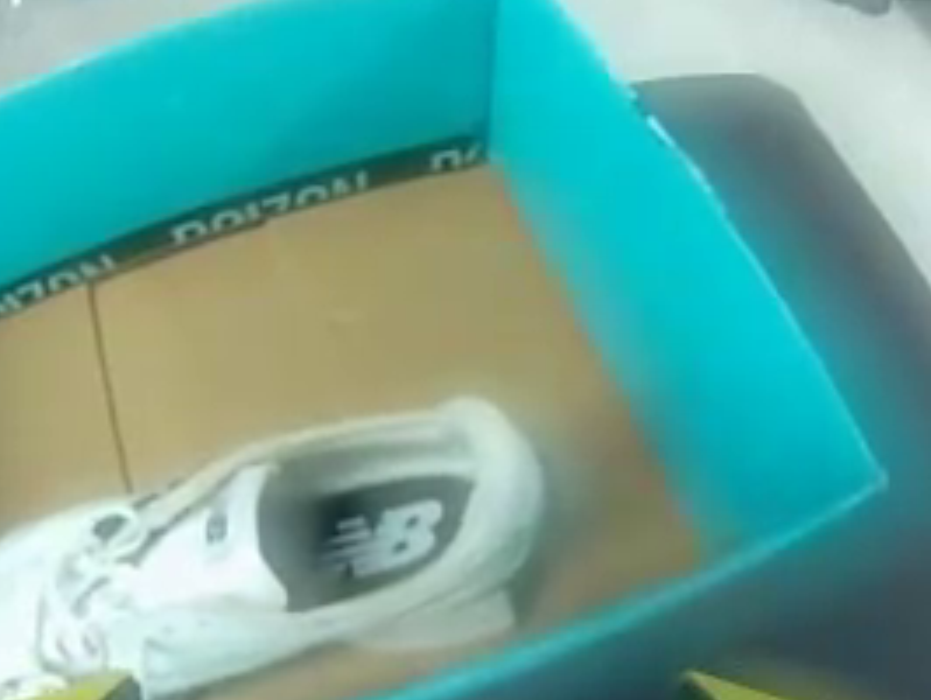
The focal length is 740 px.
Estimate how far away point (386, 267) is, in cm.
40.2
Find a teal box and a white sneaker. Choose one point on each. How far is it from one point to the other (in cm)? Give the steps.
Teal box: at (320, 78), depth ~ 33.4 cm
White sneaker: at (383, 533), depth ~ 29.5 cm
Offset in the image plane ~ 21.6 cm
Depth offset = 33.4 - 29.5 = 3.9 cm
Total distance = sqrt(offset in the image plane**2 + depth offset**2) = sqrt(21.6**2 + 3.9**2) = 21.9 cm
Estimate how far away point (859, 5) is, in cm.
167.6
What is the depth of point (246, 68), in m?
0.31
